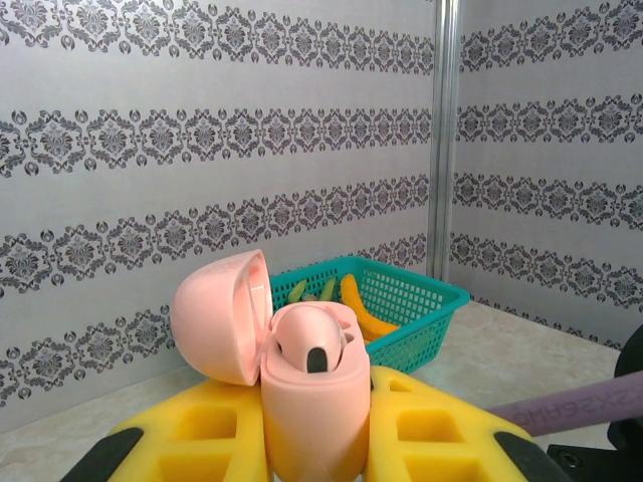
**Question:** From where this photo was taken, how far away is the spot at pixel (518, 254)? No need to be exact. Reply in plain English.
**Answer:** 77 centimeters or so.

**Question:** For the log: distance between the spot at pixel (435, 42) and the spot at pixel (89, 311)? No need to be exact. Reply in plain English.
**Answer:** Best guess: 79 centimeters.

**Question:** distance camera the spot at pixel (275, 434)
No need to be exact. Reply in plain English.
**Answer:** 7 centimeters.

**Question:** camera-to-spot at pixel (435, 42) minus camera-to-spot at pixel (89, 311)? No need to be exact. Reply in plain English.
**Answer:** The spot at pixel (435, 42) sits 29 centimeters further back.

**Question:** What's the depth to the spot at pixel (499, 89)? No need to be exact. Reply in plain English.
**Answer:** Maybe 74 centimeters.

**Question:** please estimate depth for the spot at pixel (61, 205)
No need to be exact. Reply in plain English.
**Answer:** That's 47 centimeters.

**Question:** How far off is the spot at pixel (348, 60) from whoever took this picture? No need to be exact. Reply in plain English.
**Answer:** Looks like 68 centimeters.

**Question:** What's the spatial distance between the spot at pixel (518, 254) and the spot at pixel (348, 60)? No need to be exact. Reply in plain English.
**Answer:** About 49 centimeters apart.

